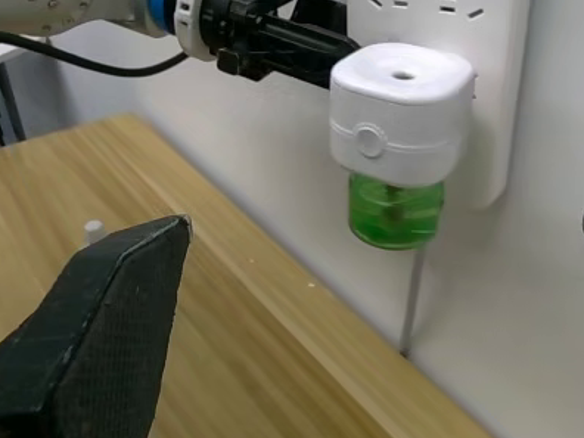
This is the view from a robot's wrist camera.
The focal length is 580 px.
1. What's the camera's distance to the spot at pixel (391, 384)?
about 42.4 cm
2. What is the distance between the camera and the spot at pixel (111, 258)?
about 7.9 cm
3. what depth is the spot at pixel (87, 152) at
about 64.4 cm
